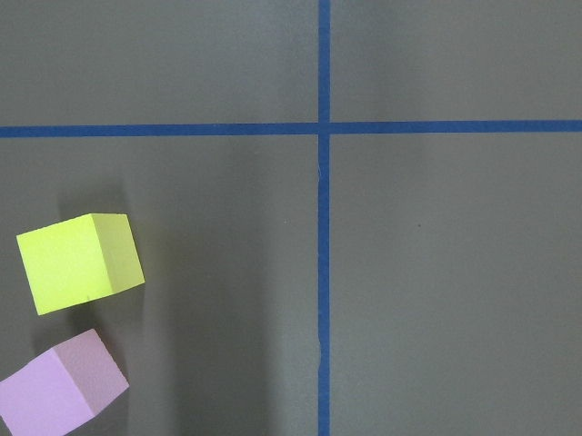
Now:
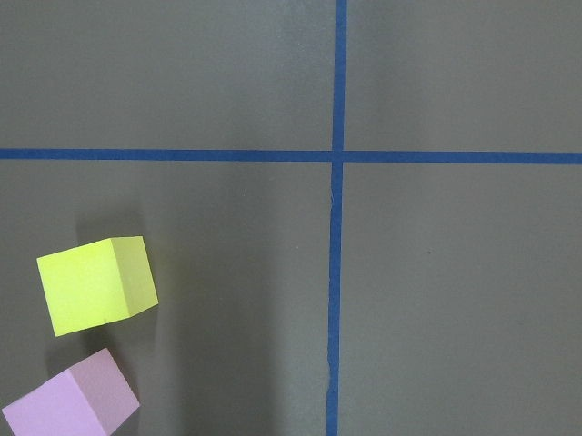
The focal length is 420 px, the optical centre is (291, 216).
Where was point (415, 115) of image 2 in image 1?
[403, 84]
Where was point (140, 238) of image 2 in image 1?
[124, 216]
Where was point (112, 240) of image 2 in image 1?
[93, 216]
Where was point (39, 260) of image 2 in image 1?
[19, 237]
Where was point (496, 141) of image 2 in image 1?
[487, 108]
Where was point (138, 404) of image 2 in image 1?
[127, 385]
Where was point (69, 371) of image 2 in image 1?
[54, 350]
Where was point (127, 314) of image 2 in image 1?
[111, 291]
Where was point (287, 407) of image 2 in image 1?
[278, 384]
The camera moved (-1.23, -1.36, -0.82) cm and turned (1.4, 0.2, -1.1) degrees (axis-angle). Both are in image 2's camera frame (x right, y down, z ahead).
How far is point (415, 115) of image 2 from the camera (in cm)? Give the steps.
Same point in image 1: (403, 84)
Lens distortion: small
Corrected for the turn = (403, 84) rotated by (-1.4, -0.2, 1.1) degrees = (403, 97)
Disparity in y = 97 − 115 = -18 px
Pixels from centre = 97 − 216 = -119 px
Depth = (focal length × move down − pixels from centre × move ahead) / disparity = (420 × (-1.36) − (-119) × (-0.82)) / (-18) = (-571.2 − 97.58) / (-18) = -668.78 / (-18) = 37.2 cm
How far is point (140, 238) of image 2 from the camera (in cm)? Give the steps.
Same point in image 1: (124, 216)
Lens distortion: small
Corrected for the turn = (124, 216) rotated by (-1.4, -0.2, 1.1) degrees = (122, 223)
Disparity in x = 122 − 140 = -18 px
Pixels from centre = 122 − 291 = -169 px
Depth = (focal length × move right − pixels from centre × move ahead) / disparity = (420 × (-1.23) − (-169) × (-0.82)) / (-18) = (-516.6 − 138.58) / (-18) = -655.18 / (-18) = 36.4 cm
